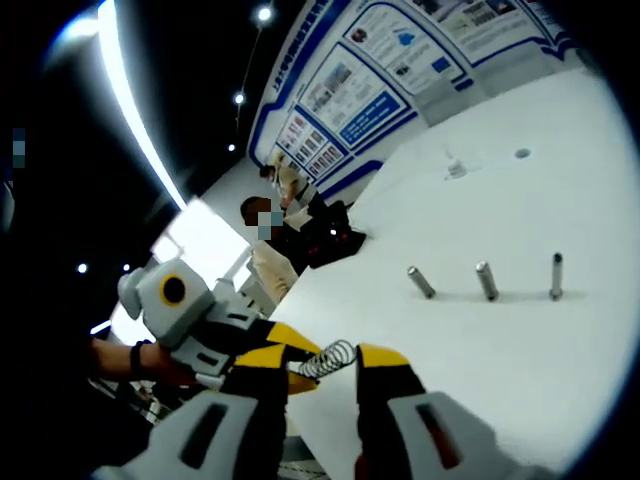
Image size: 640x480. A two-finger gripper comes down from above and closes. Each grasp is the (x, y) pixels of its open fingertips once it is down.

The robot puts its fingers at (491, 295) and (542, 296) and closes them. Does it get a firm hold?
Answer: No

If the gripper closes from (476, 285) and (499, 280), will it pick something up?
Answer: Yes

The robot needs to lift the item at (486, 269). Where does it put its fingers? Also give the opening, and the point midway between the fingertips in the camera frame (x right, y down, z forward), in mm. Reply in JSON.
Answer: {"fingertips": [[465, 282], [511, 284]], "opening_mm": 59, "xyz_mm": [172, 38, 168]}

